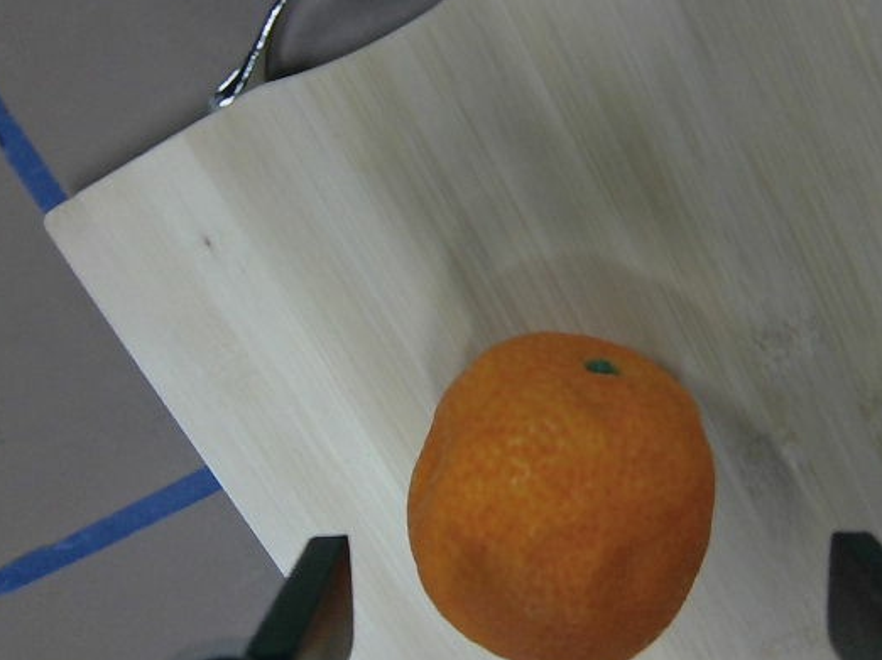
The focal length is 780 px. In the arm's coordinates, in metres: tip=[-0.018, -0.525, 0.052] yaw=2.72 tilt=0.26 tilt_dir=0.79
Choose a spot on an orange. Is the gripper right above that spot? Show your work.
Orange: at (561, 502)
Spot straight below the gripper: (583, 553)
Error right in the picture ~ -0.004 m
Error up in the picture ~ 0.021 m
Picture right, in the arm's axes = (cos(yaw), sin(yaw)) = (cos(2.72), sin(2.72)) = (-0.912, 0.409)
Picture up, in the arm's axes = (-sin(yaw), cos(yaw)) = (-0.409, -0.912)
Move = error right * picture right + error up * picture up = -0.004 * (-0.912, 0.409) + 0.021 * (-0.409, -0.912) = (-0.005, -0.021) m
New position = tip + move = (-0.018, -0.525) + (-0.005, -0.021) = (-0.023, -0.546) m
Length of the move = sqrt((-0.005)**2 + (-0.021)**2) = 0.022 m
Lined up (within 0.02 m)? 0.022 >= 0.02, so no
